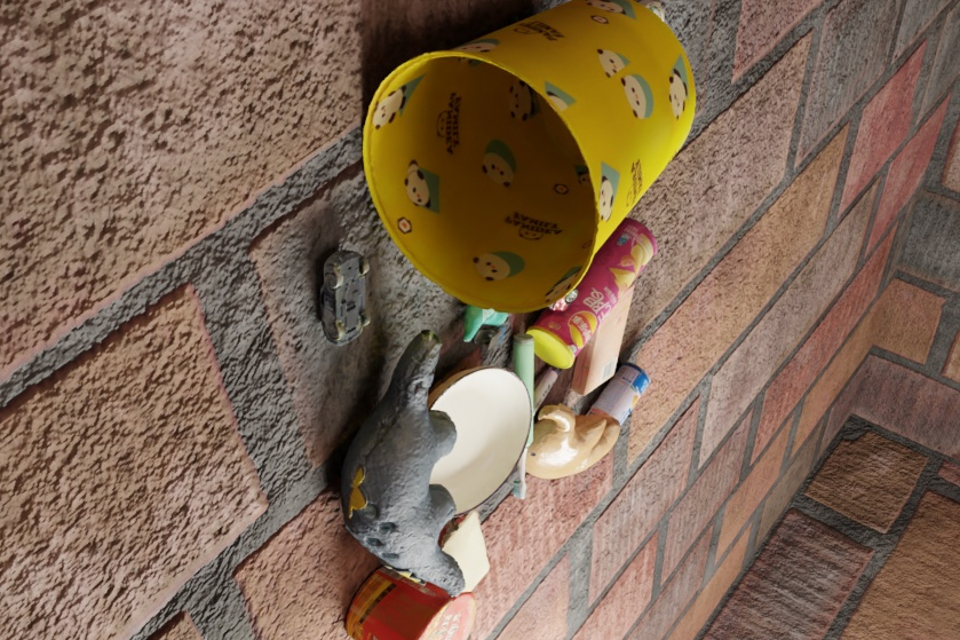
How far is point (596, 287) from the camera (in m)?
1.31
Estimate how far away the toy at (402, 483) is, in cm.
111.1
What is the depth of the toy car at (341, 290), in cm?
94.4
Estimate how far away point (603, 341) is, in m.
1.49
